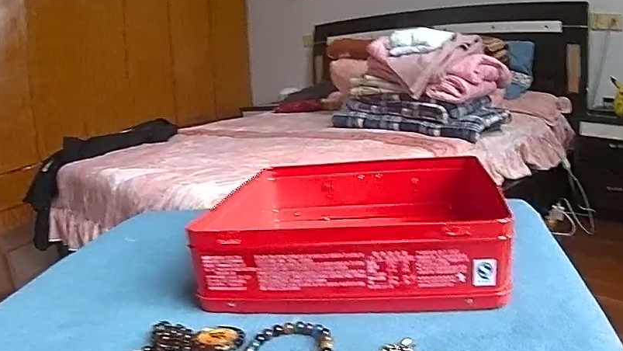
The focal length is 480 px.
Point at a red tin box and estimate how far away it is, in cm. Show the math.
Position in the image: (420, 232)
Edge pixels: (189, 245), (512, 230)
Size in pixels = sqrt((512 - 189)**2 + (245 - 230)**2) = 323 px
Physical size ~ 23.6 cm
Distance = focal length * physical size / size in pixels = 480 * 23.6 / 323 = 35.1 cm
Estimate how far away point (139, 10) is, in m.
2.901
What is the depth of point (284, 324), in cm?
33.0
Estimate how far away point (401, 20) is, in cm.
281.5
